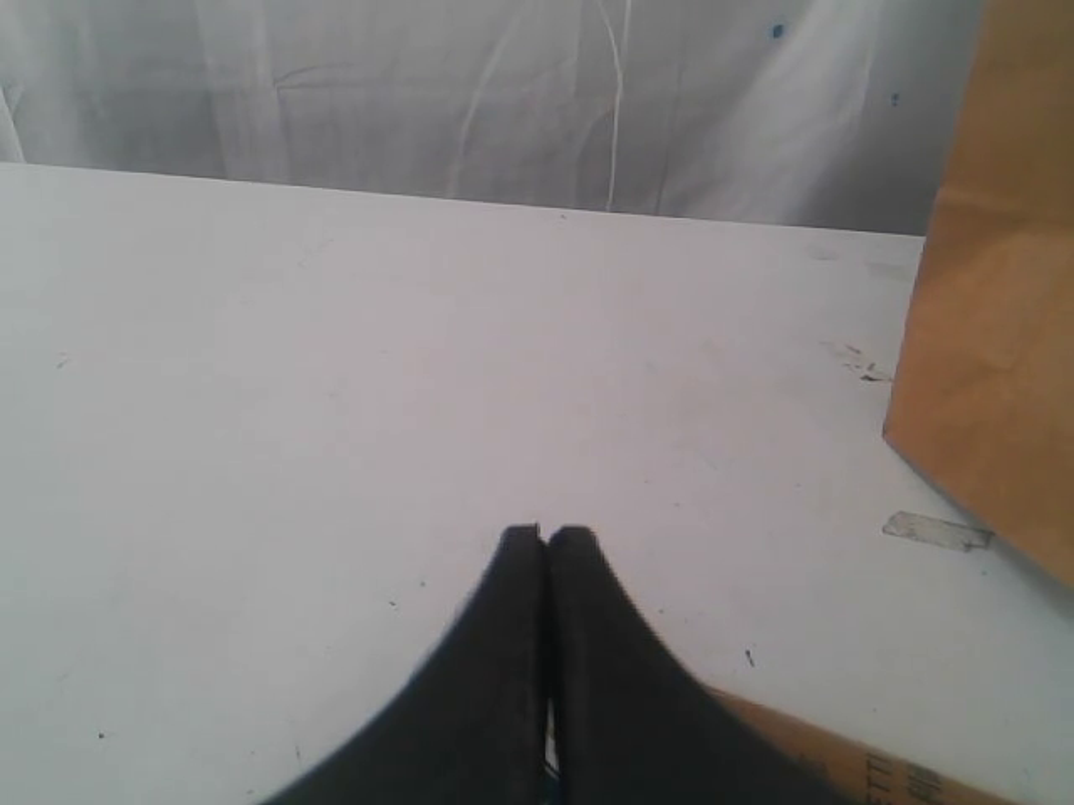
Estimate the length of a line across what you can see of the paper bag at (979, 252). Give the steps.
Physical size ≈ 22.2 cm
Endpoints: (979, 44), (979, 517)
Size in pixels = 517 − 44 = 473 px
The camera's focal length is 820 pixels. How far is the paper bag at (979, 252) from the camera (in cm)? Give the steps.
Depth = focal length × physical size ÷ size in pixels = 820 × 22.2 ÷ 473 = 38.5 cm
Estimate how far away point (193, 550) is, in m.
0.347
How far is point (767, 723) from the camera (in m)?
0.276
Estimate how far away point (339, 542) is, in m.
0.358
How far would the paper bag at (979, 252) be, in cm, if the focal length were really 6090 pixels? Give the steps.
Depth = focal length × physical size ÷ size in pixels = 6090 × 22.2 ÷ 473 = 285.8 cm
